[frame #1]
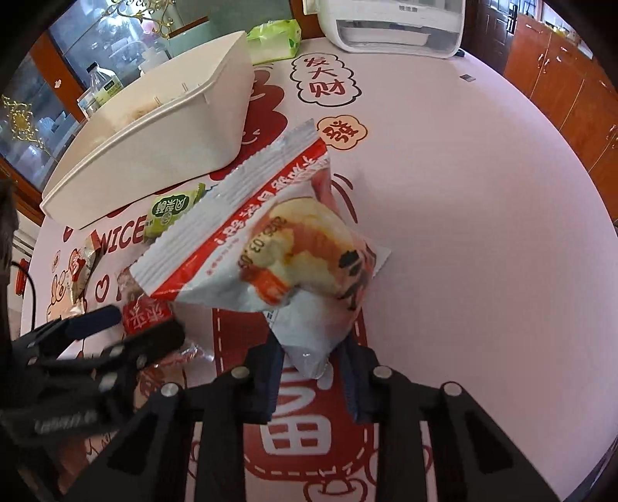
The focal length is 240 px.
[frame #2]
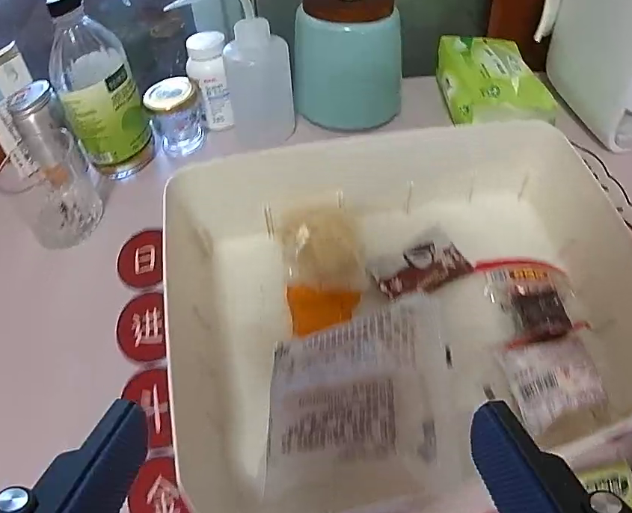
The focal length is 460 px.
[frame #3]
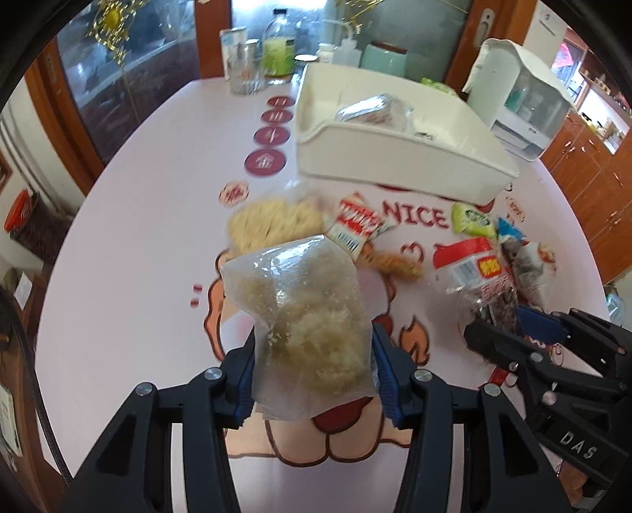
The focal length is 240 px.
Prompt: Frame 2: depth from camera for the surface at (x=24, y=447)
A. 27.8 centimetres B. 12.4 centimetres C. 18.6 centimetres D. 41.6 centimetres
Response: A

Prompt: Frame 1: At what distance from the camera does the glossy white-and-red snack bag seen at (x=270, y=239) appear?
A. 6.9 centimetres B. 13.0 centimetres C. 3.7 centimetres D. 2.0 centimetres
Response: A

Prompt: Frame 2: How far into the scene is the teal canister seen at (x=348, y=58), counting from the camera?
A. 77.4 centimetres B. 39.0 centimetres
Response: B

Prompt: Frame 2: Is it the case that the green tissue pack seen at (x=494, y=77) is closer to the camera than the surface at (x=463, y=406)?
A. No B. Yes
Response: A

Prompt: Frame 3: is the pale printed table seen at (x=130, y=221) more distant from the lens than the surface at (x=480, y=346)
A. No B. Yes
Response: B

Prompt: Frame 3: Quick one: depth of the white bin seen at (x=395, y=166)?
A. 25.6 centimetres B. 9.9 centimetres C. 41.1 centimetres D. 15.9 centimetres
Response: A

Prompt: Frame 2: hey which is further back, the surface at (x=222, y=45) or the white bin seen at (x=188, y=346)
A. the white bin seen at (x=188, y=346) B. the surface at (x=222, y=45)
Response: B

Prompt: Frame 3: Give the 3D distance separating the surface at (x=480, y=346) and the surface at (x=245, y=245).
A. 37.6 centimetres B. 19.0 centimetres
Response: B

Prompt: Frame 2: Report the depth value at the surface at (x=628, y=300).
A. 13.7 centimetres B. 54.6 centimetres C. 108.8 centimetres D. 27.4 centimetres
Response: D

